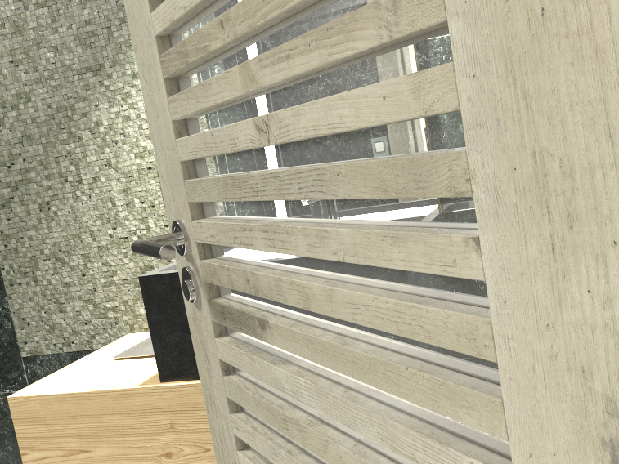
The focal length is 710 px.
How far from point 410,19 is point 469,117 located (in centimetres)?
10

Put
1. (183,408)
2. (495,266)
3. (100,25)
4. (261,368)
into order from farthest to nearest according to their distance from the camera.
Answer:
(100,25) → (183,408) → (261,368) → (495,266)

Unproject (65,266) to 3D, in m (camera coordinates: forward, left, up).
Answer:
(2.98, 0.96, -0.14)

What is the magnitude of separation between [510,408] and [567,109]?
24cm

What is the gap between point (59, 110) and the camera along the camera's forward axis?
9.39 ft

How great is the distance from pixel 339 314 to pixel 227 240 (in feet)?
1.05

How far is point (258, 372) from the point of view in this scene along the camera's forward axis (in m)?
1.04

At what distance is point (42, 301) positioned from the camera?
3.05m

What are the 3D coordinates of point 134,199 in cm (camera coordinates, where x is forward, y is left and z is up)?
(282, 66, 12)

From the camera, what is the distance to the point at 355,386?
82 cm

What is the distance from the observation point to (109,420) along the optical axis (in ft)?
7.30

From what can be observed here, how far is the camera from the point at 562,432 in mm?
490

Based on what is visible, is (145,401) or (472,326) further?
(145,401)

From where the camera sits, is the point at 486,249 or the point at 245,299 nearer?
the point at 486,249

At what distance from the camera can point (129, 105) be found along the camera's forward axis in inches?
108

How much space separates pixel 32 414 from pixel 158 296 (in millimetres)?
593

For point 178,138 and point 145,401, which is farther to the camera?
point 145,401

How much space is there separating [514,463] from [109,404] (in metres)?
1.86

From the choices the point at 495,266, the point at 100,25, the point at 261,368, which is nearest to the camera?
the point at 495,266

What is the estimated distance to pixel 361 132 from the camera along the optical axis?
2.27 feet

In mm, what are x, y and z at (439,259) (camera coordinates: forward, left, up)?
(582, -107, -23)

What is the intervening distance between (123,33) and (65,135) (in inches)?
18.4

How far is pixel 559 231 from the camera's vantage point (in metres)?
0.45
